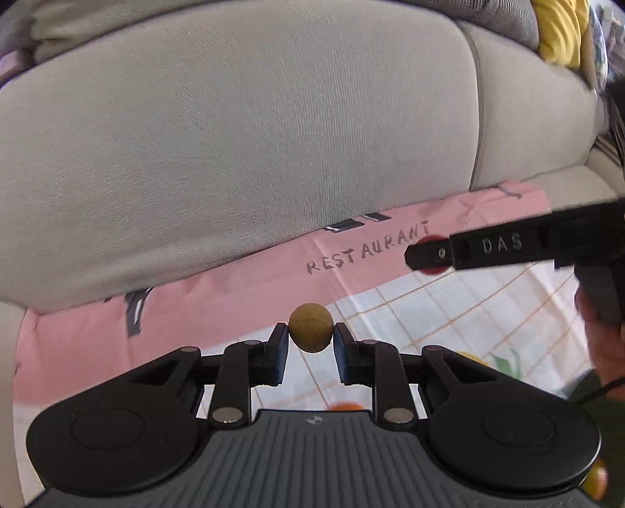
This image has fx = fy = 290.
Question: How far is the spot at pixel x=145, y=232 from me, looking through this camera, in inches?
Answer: around 10.9 in

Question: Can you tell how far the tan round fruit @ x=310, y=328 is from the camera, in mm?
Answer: around 137 mm

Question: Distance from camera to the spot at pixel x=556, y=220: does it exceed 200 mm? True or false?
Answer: false

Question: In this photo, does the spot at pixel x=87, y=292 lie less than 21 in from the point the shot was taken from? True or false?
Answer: true

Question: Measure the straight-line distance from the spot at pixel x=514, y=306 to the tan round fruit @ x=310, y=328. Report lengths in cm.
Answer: around 26.8 cm

